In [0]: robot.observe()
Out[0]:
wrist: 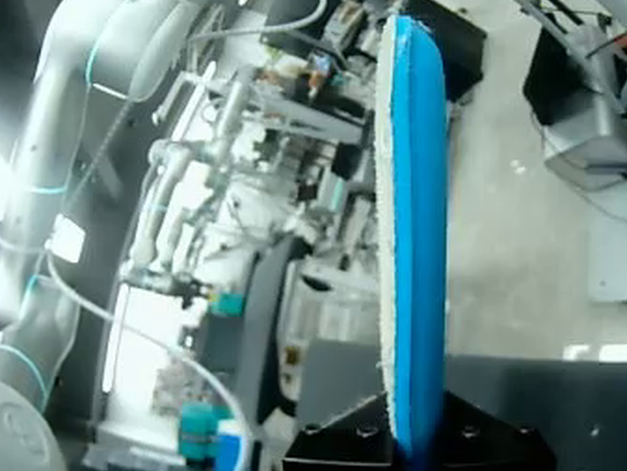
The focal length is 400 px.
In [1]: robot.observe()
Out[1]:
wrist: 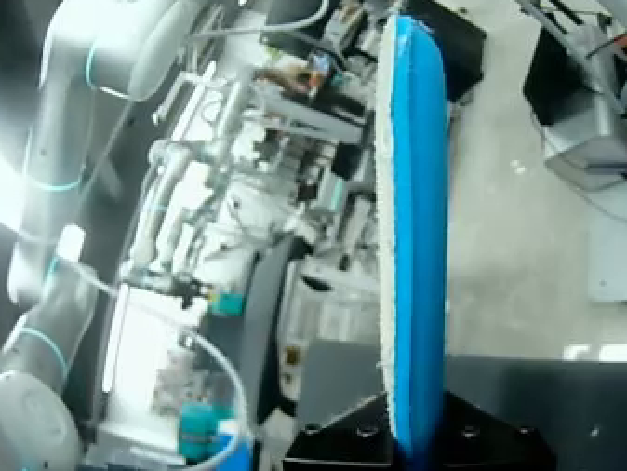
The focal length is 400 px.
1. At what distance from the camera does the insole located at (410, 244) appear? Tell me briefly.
Looks like 0.07 metres.
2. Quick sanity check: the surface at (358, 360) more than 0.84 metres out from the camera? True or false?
false
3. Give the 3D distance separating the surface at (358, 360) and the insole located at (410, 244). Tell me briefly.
About 0.51 metres, straight-line.
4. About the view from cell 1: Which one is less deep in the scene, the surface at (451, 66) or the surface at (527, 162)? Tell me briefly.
The surface at (527, 162).
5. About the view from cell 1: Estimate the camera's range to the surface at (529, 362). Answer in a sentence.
The camera is 0.25 metres from the surface at (529, 362).
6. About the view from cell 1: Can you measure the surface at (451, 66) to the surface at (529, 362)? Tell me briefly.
roughly 2.00 metres
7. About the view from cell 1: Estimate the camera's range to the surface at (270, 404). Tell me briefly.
1.33 metres, roughly.
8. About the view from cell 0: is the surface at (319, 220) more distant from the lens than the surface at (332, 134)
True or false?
true
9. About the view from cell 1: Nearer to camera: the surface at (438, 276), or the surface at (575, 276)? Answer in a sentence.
The surface at (438, 276) is nearer the lens.
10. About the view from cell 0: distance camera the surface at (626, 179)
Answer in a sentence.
The camera is 0.75 metres from the surface at (626, 179).
